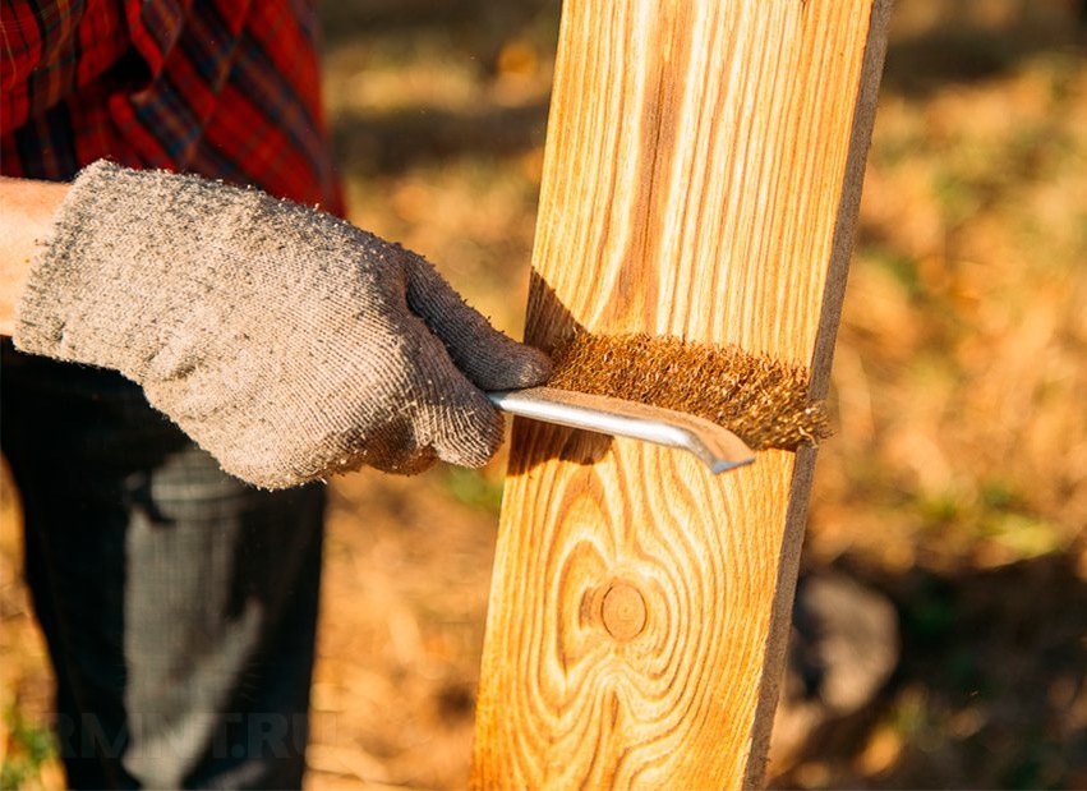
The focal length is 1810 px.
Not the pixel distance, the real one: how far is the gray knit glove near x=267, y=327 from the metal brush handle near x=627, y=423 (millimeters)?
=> Roughly 139 millimeters
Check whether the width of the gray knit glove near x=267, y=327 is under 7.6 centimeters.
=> No
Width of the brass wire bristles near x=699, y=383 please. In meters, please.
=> Roughly 0.026 meters
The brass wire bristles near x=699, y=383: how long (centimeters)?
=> Roughly 10.7 centimeters
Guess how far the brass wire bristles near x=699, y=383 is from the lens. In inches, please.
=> Roughly 27.3 inches
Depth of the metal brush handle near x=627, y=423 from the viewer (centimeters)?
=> Roughly 65.9 centimeters
